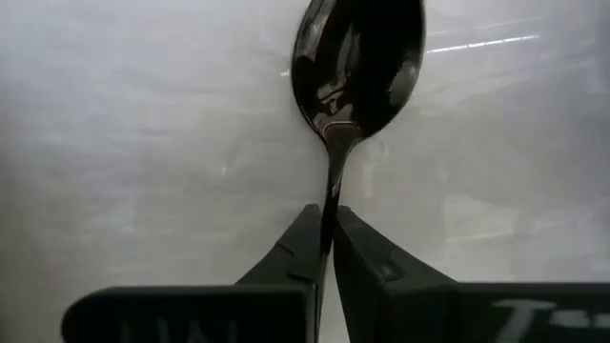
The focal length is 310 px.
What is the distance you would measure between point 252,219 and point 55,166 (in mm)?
69

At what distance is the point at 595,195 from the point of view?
0.120 m

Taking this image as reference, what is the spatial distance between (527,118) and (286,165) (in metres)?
0.090

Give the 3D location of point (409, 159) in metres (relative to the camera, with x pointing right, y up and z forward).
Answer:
(0.038, 0.004, 0.112)

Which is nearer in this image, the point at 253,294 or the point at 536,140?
the point at 253,294

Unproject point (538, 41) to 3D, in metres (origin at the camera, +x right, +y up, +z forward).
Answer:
(0.084, 0.047, 0.110)

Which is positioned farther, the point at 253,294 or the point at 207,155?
the point at 207,155

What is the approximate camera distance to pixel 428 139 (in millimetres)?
111

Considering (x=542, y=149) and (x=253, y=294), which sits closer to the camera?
(x=253, y=294)

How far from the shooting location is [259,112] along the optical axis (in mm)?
107

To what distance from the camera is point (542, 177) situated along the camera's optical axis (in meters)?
0.117

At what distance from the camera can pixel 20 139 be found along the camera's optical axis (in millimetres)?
103

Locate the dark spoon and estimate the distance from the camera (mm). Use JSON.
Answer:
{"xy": [357, 62], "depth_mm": 99}

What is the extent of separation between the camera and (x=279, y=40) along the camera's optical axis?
0.341 feet

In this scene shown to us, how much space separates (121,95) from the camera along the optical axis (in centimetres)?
10.3

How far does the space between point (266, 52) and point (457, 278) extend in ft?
0.361

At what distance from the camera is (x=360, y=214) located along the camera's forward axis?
0.372 feet

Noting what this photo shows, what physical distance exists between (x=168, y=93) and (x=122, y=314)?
0.086 m
